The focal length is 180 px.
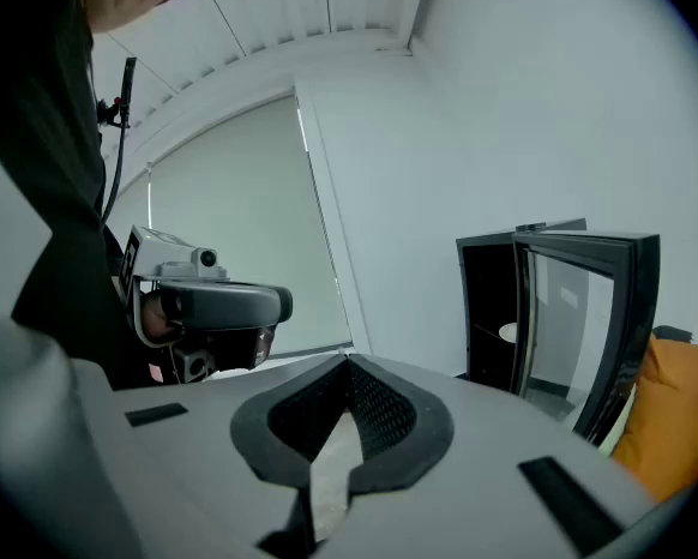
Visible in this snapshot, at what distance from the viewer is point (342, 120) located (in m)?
0.922

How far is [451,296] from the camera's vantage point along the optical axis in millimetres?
1057

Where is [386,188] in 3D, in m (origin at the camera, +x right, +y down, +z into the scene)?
(0.223, -0.529, 0.978)

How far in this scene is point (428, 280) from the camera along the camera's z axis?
1.050m

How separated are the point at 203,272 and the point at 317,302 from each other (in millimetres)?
1065

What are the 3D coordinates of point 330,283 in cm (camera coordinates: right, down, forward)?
(-12.0, 2.7, 116.5)

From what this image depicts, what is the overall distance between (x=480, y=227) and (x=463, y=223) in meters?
0.124

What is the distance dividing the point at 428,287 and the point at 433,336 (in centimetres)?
33.5

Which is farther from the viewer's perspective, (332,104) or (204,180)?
(204,180)

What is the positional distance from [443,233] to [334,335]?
96.9 cm

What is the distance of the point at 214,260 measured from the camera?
165 millimetres

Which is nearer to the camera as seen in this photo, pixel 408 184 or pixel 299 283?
pixel 408 184

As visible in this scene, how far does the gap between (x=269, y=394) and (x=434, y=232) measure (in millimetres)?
1132

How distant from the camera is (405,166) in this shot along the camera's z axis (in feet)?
3.111

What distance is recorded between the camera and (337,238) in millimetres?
1035

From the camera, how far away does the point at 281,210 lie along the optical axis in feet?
3.625

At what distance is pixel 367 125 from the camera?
91.9 centimetres

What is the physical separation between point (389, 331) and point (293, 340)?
0.691 m

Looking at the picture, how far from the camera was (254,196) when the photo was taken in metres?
1.102

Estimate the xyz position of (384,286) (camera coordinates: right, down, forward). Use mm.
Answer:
(210, 40, 1069)
